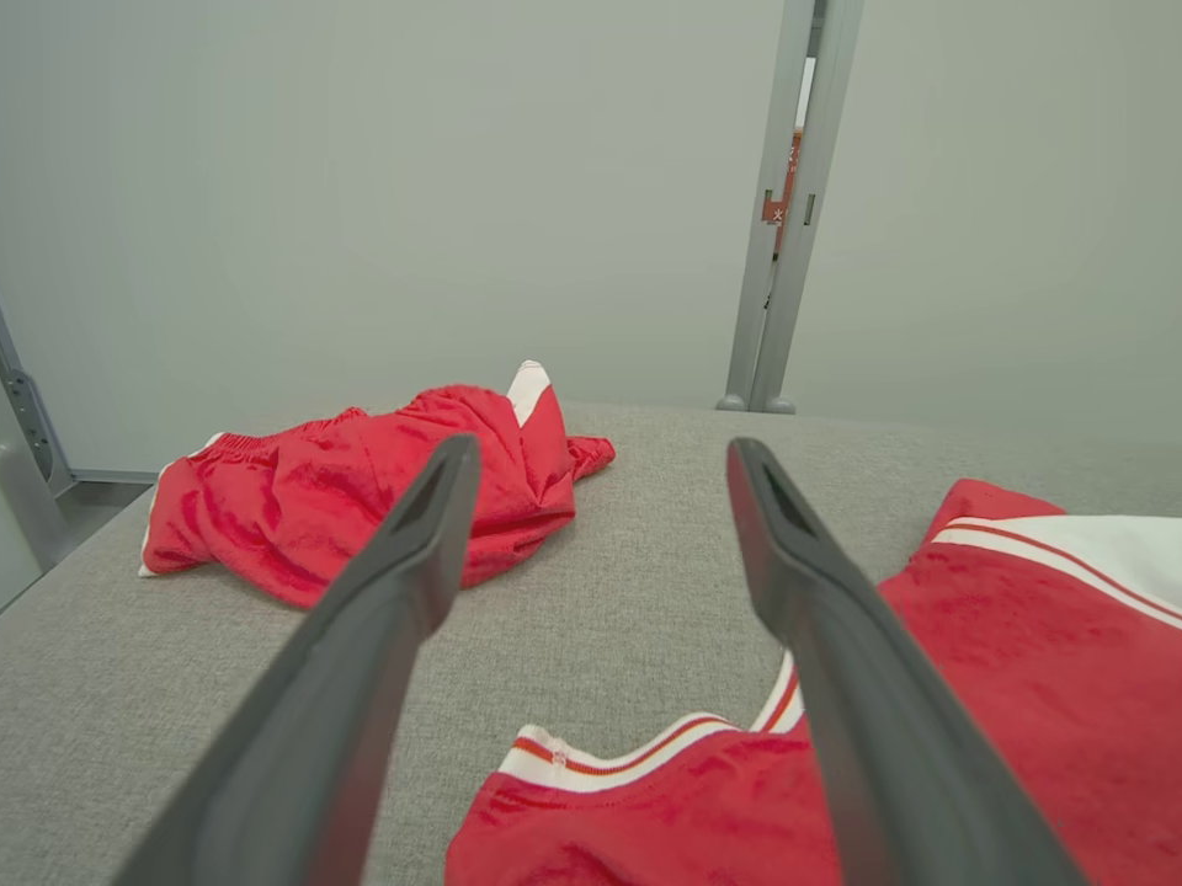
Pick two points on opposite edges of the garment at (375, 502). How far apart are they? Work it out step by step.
True size ≈ 25.3 cm
Endpoints: (141, 558), (612, 447)
Size in pixels = √((612 − 141)² + (558 − 447)²) = 484 px
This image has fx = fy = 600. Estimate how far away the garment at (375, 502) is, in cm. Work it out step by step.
Depth = focal length × true size / size in pixels = 600 × 25.3 / 484 = 31.4 cm
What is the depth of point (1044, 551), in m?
0.239
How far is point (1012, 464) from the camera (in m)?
0.408
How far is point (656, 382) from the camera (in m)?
0.791
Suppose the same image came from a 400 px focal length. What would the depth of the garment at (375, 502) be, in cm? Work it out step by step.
Depth = focal length × true size / size in pixels = 400 × 25.3 / 484 = 20.9 cm
